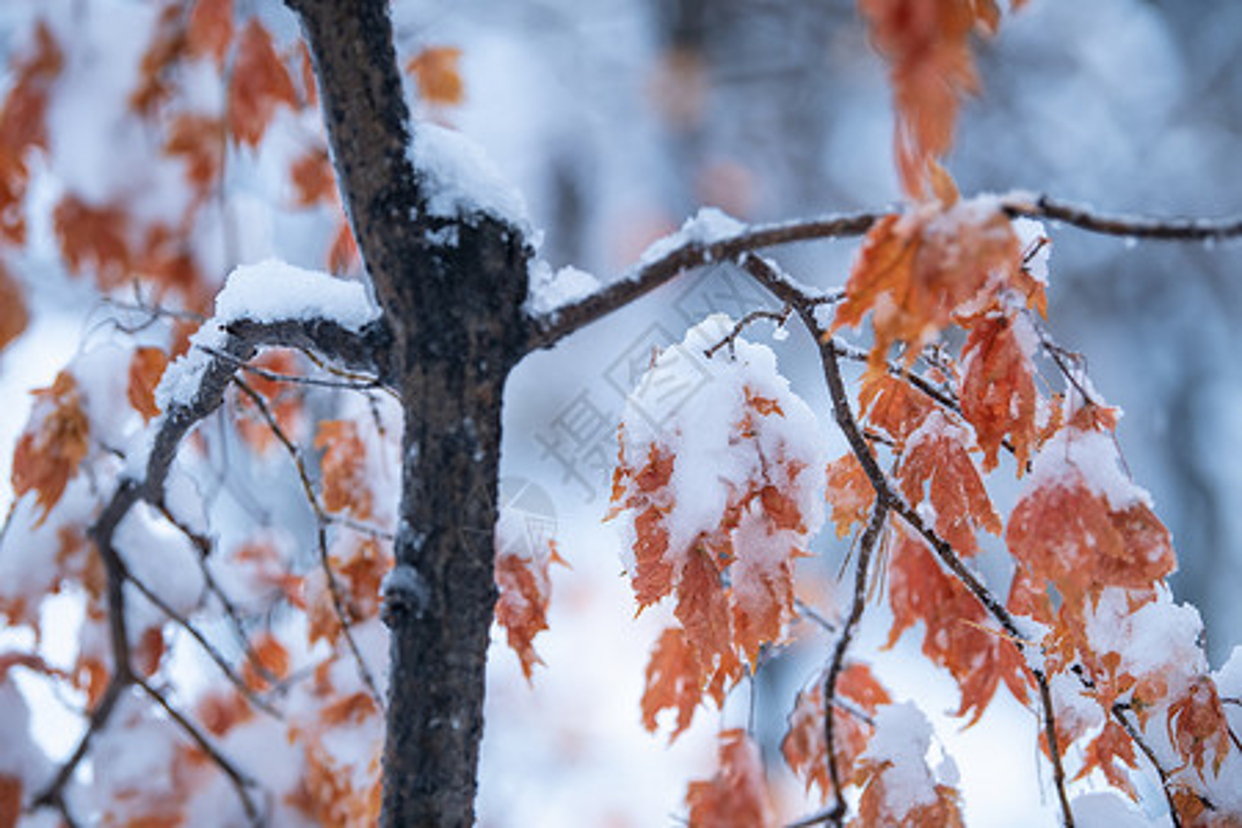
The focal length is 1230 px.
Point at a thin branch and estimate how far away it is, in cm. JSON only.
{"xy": [685, 263], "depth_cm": 42.0}
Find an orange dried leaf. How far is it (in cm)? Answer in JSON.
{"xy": [950, 627], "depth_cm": 55.4}
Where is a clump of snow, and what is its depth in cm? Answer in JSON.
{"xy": [713, 429], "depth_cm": 47.6}
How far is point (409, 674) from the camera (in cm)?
43.0
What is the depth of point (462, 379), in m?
0.428
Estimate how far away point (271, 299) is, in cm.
47.2
